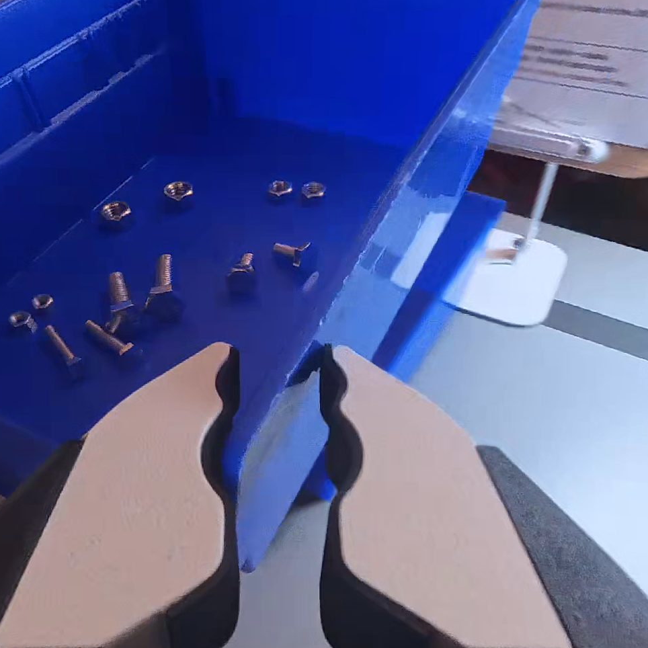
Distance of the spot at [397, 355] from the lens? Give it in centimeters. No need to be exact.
36 centimeters.

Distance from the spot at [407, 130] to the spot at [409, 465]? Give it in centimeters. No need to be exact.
28 centimeters.

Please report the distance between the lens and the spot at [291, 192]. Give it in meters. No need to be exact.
0.32 meters.

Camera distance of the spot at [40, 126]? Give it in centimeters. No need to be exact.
27 centimeters.

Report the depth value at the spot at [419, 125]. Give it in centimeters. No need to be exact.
33 centimeters.

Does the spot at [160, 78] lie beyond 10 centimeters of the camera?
Yes.

